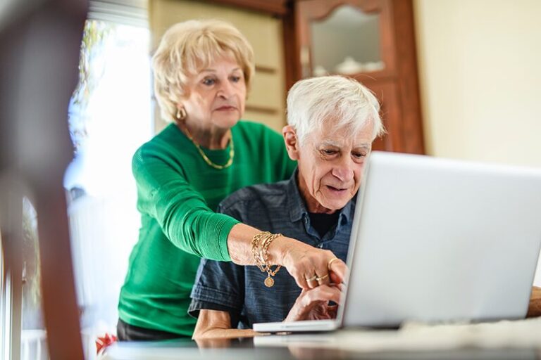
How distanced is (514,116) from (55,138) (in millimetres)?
2608

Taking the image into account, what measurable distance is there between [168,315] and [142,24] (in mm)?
1564

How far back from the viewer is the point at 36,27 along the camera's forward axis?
574mm

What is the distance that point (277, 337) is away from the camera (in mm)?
943

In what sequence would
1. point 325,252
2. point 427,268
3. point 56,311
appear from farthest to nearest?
1. point 325,252
2. point 427,268
3. point 56,311

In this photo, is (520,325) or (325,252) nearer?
(520,325)

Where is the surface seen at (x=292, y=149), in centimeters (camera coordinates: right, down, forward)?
(5, -7, 144)

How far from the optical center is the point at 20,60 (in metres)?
0.57

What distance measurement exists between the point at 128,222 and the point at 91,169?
0.27 metres

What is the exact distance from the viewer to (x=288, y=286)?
4.42ft

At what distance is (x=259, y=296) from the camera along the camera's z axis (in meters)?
1.34

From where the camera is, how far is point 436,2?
10.0ft

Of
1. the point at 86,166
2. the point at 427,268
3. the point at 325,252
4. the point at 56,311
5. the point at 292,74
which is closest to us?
the point at 56,311

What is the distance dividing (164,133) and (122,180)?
1.21 m

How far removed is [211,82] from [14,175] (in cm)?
96

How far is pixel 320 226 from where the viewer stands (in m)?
1.41

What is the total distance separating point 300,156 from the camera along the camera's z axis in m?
1.42

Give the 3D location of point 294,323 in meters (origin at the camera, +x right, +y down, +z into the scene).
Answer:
(0.03, 0.21, 0.96)

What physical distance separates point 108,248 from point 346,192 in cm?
151

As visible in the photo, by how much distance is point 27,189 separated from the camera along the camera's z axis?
23.4 inches

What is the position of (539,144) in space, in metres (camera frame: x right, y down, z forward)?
(1.15, -0.15, 2.80)

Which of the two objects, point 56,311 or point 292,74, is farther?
point 292,74
